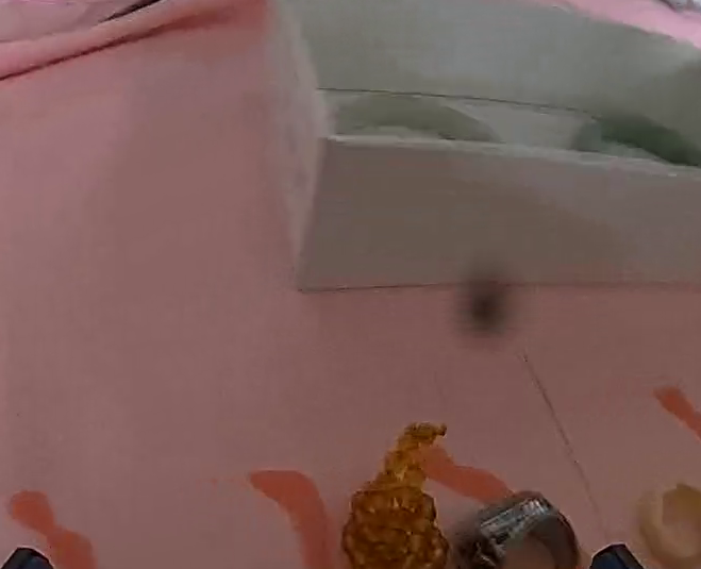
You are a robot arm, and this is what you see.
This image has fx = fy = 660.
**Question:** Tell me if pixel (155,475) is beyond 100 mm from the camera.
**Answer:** Yes

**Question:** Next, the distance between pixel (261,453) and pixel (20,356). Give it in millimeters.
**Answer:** 60 mm

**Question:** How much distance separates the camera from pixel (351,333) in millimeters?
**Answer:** 157 mm

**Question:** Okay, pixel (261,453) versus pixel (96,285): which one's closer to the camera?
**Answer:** Pixel (261,453)

